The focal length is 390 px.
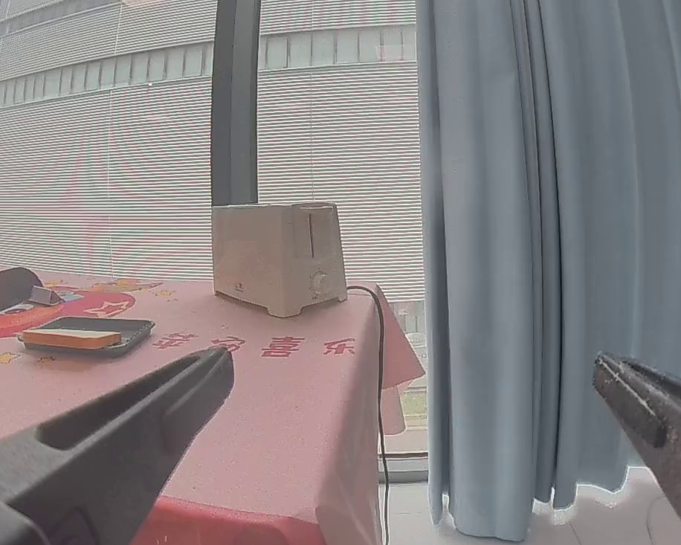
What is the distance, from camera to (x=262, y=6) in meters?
0.93

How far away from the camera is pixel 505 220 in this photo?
0.73 m

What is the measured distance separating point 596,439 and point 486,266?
0.61m

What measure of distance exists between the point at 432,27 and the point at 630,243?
0.67 m

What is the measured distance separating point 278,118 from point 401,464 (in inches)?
42.31

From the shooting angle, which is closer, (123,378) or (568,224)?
(123,378)

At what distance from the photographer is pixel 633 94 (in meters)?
0.62

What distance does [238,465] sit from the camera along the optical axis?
0.829ft

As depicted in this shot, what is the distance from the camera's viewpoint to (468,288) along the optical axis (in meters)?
0.80

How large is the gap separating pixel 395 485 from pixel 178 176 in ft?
3.76

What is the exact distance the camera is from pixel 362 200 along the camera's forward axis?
102.2cm

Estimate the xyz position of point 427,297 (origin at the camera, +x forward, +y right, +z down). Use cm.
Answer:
(86.3, 19.1, 6.0)

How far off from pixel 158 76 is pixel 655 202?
1416 millimetres

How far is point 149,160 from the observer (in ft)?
3.70

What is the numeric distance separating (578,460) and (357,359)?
0.83m

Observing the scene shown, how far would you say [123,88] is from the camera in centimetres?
108.7

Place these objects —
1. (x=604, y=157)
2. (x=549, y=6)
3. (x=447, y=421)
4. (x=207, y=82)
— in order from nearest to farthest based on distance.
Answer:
(x=549, y=6) → (x=604, y=157) → (x=447, y=421) → (x=207, y=82)

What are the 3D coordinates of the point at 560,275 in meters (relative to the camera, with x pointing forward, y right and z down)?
(0.761, 0.471, 0.025)

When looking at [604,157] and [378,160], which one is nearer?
[604,157]

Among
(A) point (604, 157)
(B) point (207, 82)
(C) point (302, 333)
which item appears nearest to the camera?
(C) point (302, 333)

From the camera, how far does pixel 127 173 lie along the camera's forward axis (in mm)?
1157

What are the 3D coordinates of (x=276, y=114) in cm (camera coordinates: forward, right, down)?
(100.7, -18.9, -42.6)

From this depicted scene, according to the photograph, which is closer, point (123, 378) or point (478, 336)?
point (123, 378)
